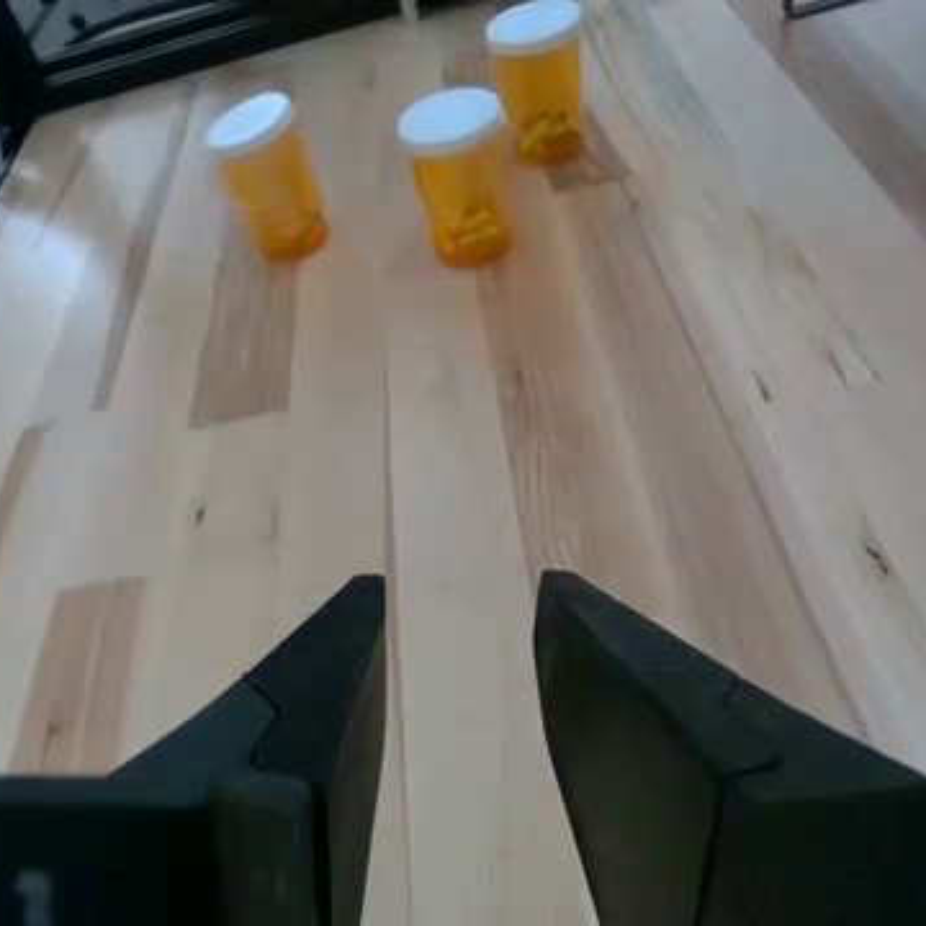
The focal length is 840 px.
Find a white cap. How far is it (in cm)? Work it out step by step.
Location: (456, 117)
Edge pixels: (400, 137), (497, 105)
Span in the image = sqrt((497 - 400)^2 + (137 - 105)^2) = 102 px
Physical span: about 4.2 cm
Depth = focal length * physical span / span in the image = 840 * 4.2 / 102 = 34.6 cm
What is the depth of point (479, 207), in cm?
36.7
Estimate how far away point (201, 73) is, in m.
0.653
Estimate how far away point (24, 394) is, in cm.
41.7
